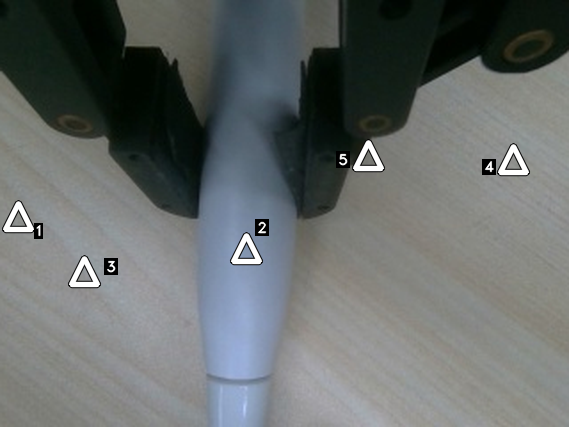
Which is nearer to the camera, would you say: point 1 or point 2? Point 2.
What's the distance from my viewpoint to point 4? About 121 mm.
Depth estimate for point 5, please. About 120 mm.
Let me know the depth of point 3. About 112 mm.
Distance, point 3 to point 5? About 92 mm.
